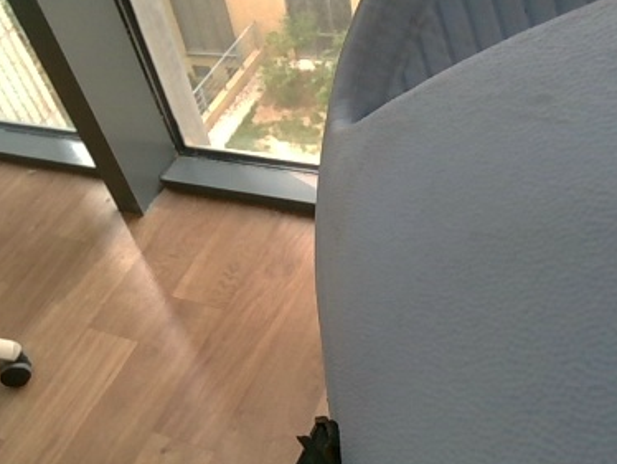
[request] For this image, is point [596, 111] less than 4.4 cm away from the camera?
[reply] no
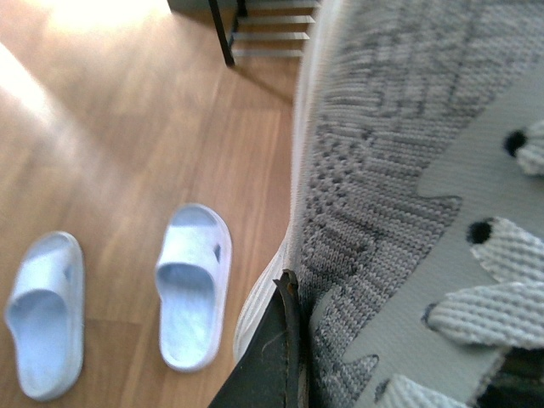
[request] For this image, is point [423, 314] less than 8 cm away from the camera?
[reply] yes
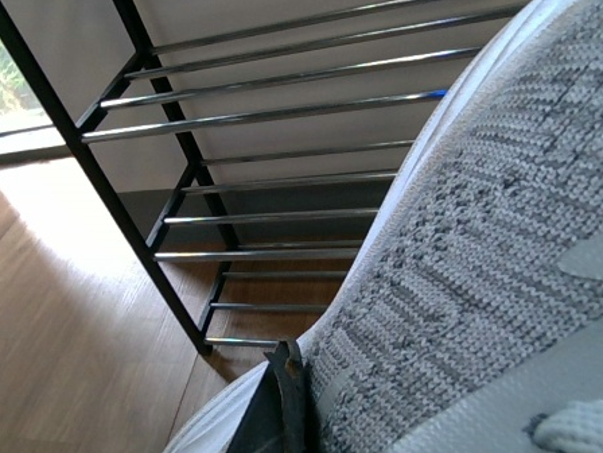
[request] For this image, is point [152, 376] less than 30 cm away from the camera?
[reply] no
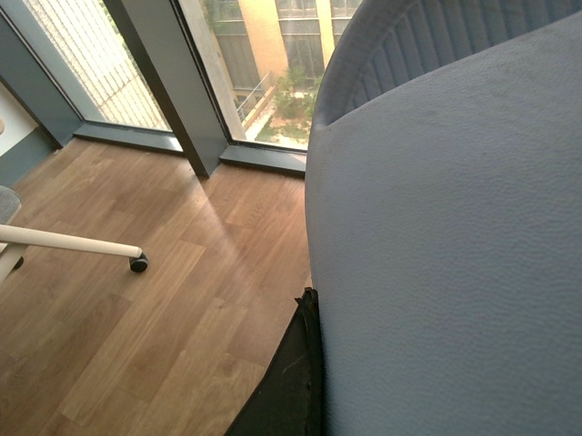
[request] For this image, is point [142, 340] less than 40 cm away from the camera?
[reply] no
